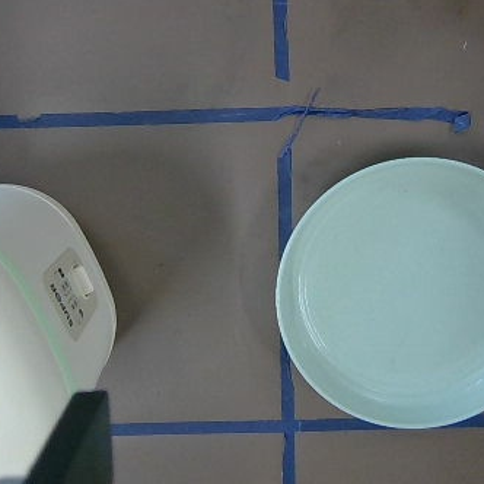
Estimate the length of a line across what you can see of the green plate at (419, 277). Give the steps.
True size ≈ 19.9 cm
Edges: (418, 158), (418, 427)
Size in the image = 427 - 158 = 269 px
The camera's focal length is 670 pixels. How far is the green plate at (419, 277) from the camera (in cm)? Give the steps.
Depth = focal length · true size / size in the image = 670 · 19.9 / 269 = 49.6 cm
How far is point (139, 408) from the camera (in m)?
0.52
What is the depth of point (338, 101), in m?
0.48
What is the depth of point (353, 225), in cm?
48.1
